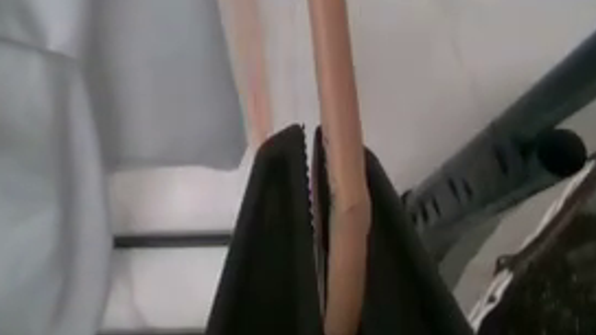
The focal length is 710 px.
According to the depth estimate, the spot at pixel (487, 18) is 118.8 cm from the camera.
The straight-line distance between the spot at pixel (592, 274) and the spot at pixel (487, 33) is 41.8 cm.
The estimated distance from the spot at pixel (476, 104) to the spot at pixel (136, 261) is 58.8 cm.
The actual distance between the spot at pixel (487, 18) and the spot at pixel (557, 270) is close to 42.6 cm.
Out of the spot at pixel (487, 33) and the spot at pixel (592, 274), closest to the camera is the spot at pixel (592, 274).
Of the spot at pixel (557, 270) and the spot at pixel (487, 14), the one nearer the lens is the spot at pixel (557, 270).
